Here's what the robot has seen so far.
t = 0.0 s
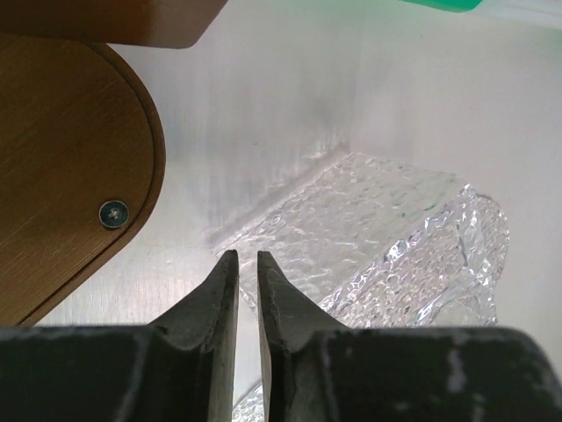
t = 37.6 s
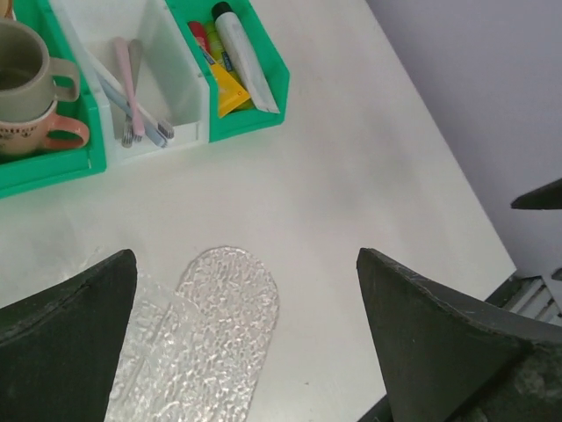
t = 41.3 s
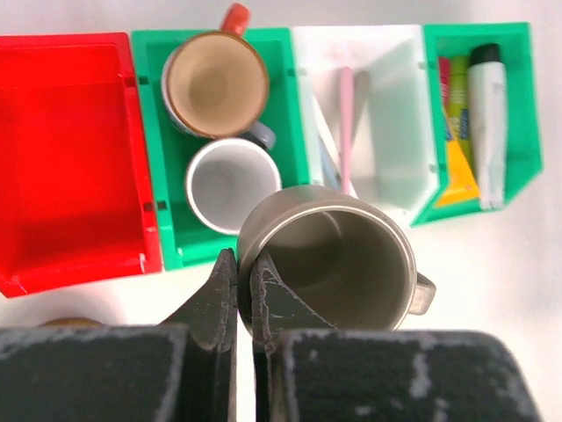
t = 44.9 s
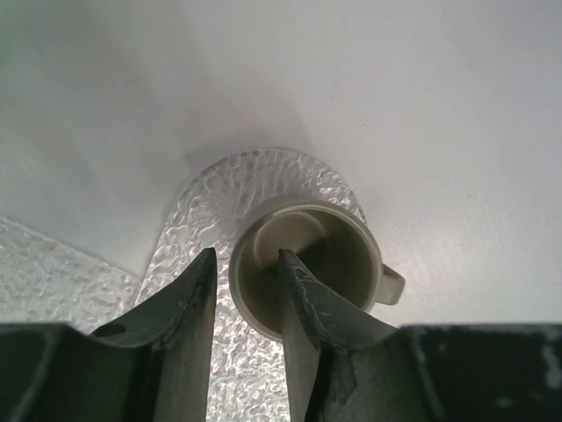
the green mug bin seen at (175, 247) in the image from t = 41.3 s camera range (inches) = 12
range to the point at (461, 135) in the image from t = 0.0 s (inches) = 11
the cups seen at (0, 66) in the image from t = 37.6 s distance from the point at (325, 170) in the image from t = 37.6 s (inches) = 16
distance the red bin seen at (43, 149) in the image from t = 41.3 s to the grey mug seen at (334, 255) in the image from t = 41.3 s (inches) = 11
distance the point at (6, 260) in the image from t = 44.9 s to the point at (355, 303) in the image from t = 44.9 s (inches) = 8
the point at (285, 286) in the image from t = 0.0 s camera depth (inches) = 4
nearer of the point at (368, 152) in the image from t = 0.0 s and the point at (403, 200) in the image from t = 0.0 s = point at (403, 200) in the image from t = 0.0 s
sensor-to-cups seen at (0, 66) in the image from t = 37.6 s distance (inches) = 11
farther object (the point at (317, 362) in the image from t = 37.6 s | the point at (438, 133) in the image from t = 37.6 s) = point at (438, 133) in the image from t = 37.6 s
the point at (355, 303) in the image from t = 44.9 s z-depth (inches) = 7
